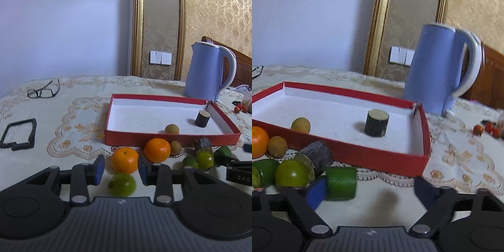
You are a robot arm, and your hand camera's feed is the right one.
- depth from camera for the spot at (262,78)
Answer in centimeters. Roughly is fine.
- 48 centimeters
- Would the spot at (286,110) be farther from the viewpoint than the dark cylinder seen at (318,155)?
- Yes
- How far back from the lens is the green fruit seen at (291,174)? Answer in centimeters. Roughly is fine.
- 14 centimeters
